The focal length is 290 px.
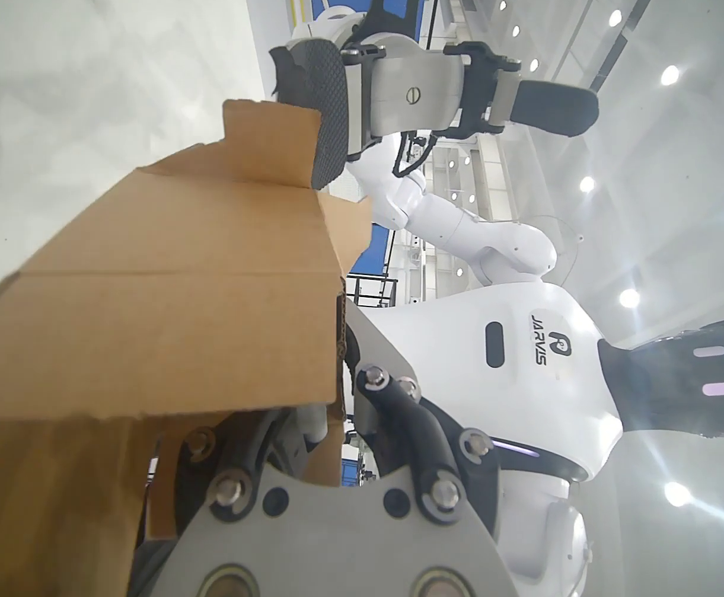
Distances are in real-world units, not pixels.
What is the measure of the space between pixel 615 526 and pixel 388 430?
5.085m

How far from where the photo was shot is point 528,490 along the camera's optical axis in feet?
1.254

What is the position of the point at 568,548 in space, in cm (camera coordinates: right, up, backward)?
(25.0, -30.0, -32.4)

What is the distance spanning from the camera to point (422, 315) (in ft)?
1.622

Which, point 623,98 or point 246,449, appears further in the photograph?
point 623,98

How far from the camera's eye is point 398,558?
4.9cm

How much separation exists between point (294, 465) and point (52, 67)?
0.314m

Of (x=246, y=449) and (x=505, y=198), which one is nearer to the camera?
(x=246, y=449)

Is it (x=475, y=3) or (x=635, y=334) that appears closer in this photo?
(x=635, y=334)

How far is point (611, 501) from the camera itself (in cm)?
333.1

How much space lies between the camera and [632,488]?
311.6cm

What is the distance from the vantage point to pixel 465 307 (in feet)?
1.553

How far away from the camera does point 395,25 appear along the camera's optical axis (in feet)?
0.626

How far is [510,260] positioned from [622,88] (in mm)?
5283

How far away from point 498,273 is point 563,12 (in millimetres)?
6420

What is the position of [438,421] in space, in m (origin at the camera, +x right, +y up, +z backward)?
(0.021, -0.034, -0.079)

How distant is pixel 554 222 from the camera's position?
4.660m
